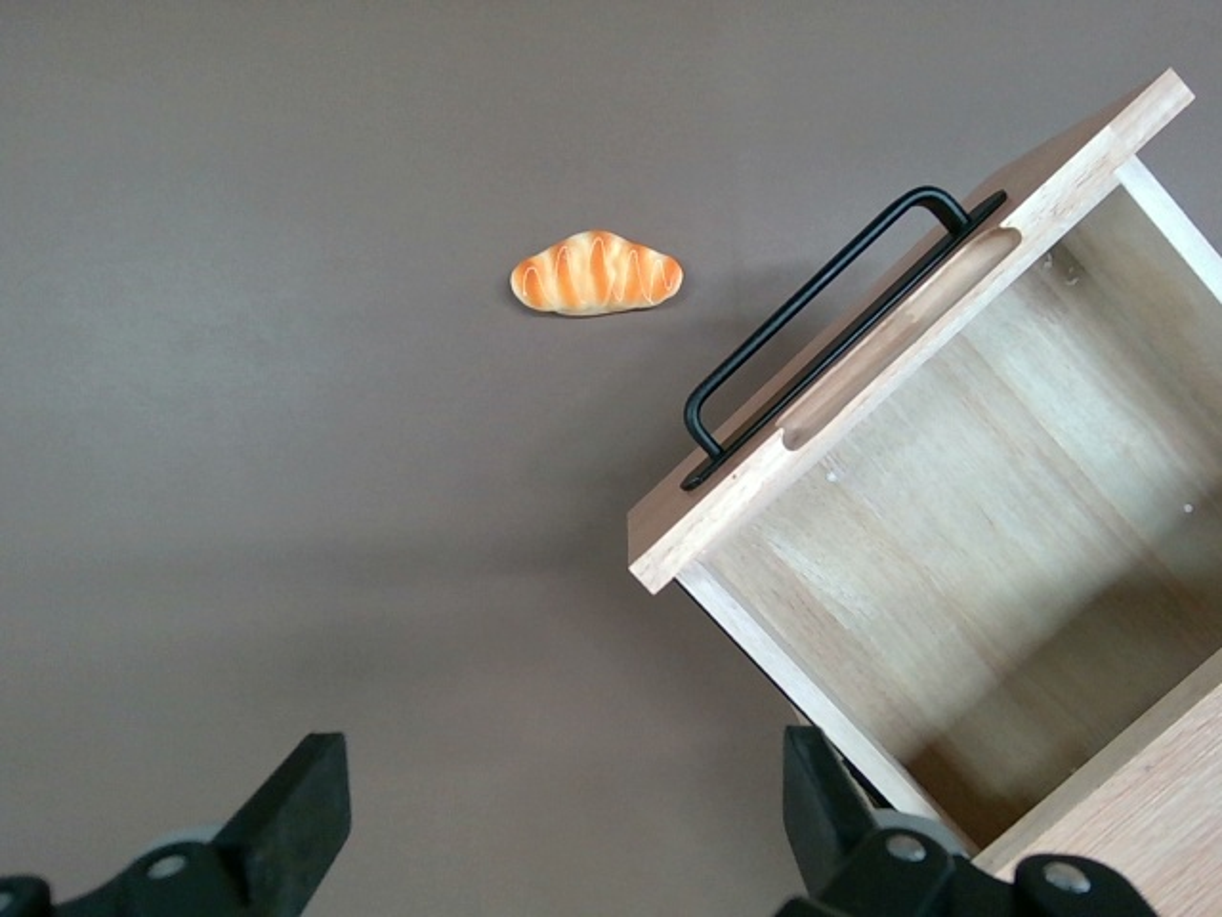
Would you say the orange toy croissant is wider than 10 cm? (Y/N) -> N.
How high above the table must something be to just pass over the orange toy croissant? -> About 2.4 cm.
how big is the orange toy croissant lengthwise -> About 13.6 cm.
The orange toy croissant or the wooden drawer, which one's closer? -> The wooden drawer.
